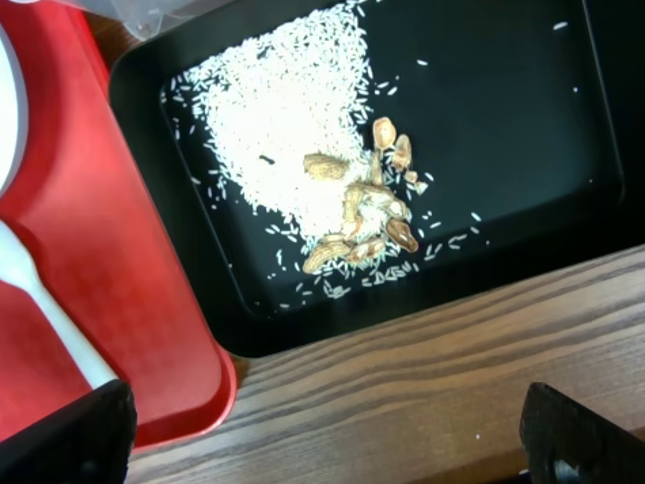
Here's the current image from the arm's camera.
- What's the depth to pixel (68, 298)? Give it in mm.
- ~311 mm
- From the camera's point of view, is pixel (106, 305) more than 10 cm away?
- Yes
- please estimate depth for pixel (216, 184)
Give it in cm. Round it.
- ~28 cm
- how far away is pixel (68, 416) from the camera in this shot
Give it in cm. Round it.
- ~7 cm
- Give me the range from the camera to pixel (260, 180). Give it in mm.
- ~273 mm
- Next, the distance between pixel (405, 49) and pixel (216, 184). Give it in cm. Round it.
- ~14 cm
